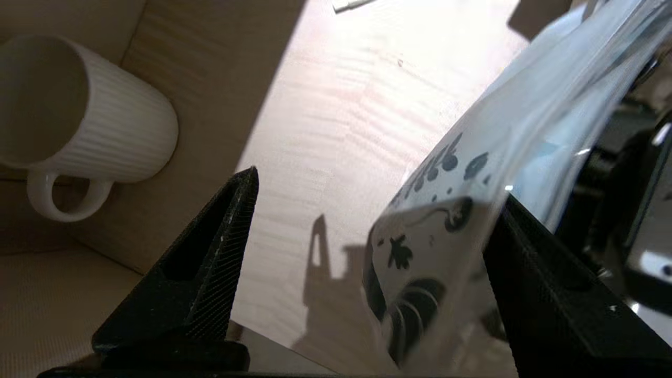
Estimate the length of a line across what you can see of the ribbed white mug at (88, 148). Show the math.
Physical span ≈ 12.6 cm
Edge pixels: (88, 50), (88, 216)
Span in pixels = 216 − 50 = 166 px
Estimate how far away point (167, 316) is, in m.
0.068
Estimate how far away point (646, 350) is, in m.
0.064
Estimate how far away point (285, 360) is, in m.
0.275
